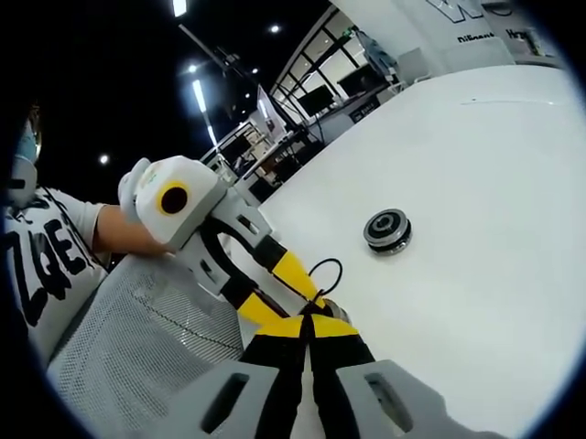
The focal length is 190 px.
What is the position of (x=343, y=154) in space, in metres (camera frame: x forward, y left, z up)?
(0.463, -0.107, 0.180)

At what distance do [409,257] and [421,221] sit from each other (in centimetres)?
4.0

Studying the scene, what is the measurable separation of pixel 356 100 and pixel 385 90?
1.313 ft

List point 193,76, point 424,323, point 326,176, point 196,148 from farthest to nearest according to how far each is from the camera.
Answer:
point 196,148 > point 193,76 > point 326,176 > point 424,323

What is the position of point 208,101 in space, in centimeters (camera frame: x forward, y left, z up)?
(286.8, 180.1, 238.8)

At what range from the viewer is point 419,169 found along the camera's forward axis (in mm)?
207

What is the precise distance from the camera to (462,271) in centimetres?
9.4

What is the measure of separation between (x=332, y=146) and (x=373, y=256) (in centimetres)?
52.1

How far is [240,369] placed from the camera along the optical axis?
0.164 feet

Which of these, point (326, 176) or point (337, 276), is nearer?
point (337, 276)

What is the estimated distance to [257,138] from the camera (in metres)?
4.314

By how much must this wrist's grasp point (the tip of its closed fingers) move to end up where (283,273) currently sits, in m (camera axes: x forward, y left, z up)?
(0.012, 0.017, 0.026)

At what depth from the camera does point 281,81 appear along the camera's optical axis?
12.398ft

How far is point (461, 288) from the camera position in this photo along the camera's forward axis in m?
0.088

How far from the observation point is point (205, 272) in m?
0.146

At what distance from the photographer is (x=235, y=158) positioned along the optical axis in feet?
10.029

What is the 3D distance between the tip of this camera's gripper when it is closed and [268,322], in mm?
29

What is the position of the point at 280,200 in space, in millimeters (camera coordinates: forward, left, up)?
(501, 55, 62)

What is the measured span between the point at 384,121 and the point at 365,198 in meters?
0.382

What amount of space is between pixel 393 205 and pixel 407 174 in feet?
0.201

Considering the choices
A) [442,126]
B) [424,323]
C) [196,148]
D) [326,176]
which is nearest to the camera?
[424,323]

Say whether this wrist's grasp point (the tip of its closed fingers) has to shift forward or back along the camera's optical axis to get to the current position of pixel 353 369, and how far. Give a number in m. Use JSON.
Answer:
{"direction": "back", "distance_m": 0.074}

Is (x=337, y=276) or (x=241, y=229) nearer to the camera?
(x=241, y=229)

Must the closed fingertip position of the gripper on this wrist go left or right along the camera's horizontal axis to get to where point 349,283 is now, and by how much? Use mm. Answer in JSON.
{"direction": "right", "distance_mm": 38}

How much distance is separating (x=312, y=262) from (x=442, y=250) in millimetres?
141

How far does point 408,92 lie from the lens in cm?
59.8

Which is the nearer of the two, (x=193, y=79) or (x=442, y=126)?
(x=442, y=126)
